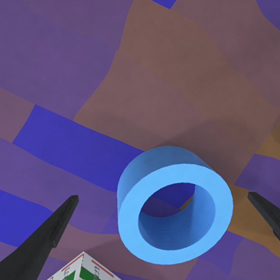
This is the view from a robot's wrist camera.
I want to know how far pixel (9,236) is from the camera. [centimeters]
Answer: ~21.3 cm
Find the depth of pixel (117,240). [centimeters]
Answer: ~23.5 cm
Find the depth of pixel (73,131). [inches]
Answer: ~7.4 in
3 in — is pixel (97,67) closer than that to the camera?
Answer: No
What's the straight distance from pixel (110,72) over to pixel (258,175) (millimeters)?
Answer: ~216 mm
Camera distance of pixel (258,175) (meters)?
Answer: ~0.235 m
